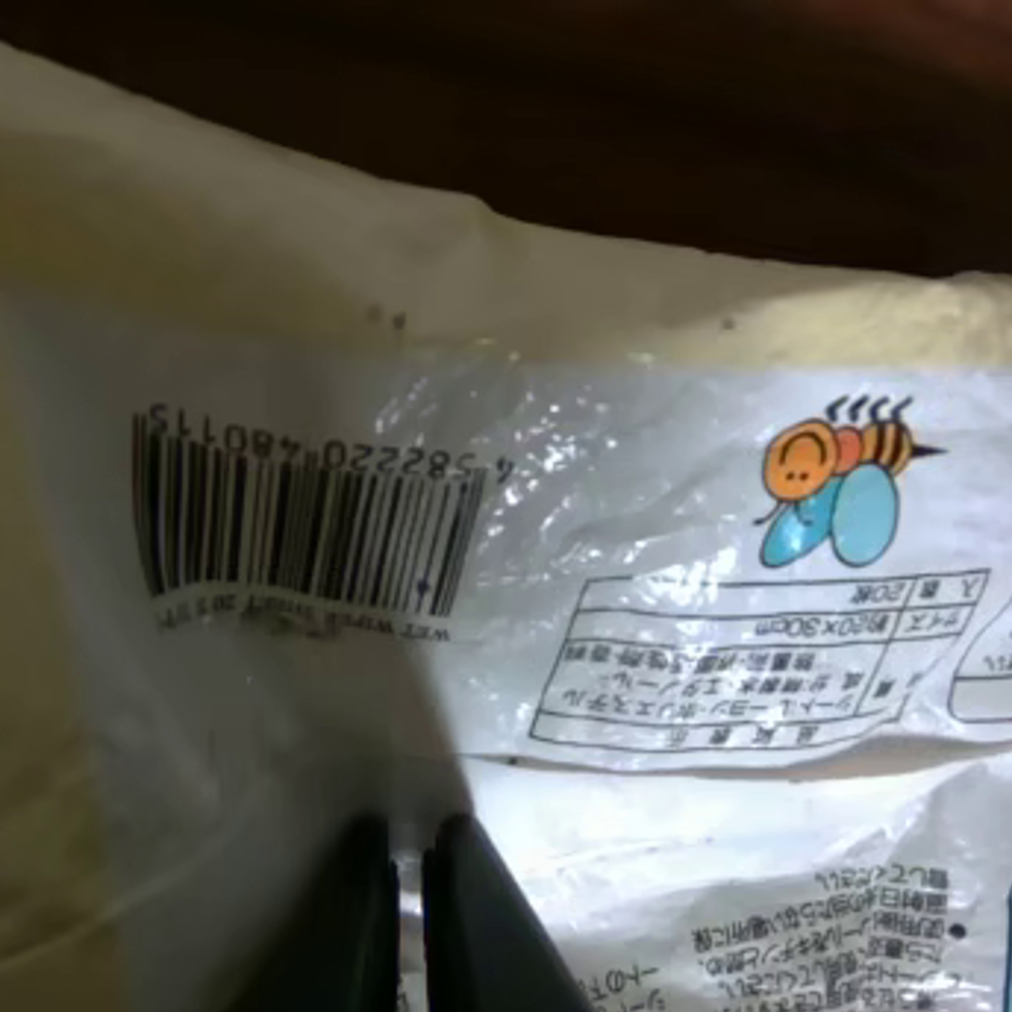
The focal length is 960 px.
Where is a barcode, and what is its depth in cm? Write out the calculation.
Pixel: (339, 533)
Endpoints: (132, 503), (466, 555)
Size in the image = sqrt((466 - 132)^2 + (555 - 503)^2) = 338 px
Actual size: about 2.9 cm
Depth = focal length * actual size / size in the image = 960 * 2.9 / 338 = 8.2 cm
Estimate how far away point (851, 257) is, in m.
0.135
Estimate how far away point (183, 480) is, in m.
0.080
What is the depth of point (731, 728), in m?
0.100
